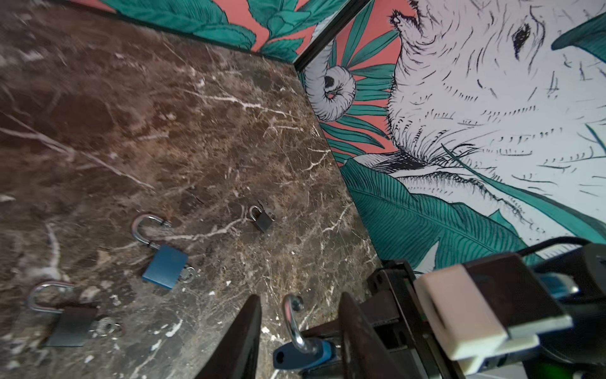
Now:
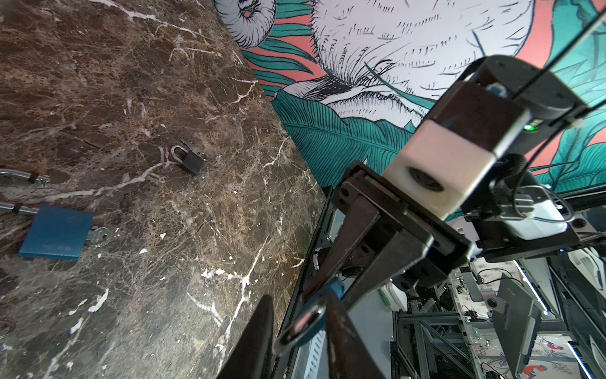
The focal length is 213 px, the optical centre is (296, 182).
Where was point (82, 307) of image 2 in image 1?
[163, 330]
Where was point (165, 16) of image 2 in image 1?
[267, 104]
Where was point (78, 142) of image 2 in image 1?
[193, 198]
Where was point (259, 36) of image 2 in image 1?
[337, 113]
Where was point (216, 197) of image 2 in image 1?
[276, 255]
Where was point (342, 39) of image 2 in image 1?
[418, 121]
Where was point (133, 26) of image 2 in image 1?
[244, 113]
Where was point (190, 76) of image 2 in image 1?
[276, 148]
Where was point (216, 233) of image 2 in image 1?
[269, 290]
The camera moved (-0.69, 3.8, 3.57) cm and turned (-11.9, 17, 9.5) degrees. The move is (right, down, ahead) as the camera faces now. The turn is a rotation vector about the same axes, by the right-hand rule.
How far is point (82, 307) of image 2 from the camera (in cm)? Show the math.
In image 1: (163, 330)
Lens distortion: small, but non-square pixels can throw off triangulation
Estimated depth ≈ 20.8 cm
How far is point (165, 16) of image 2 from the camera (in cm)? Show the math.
In image 1: (267, 104)
Lens distortion: small, but non-square pixels can throw off triangulation
Estimated depth ≈ 42.0 cm
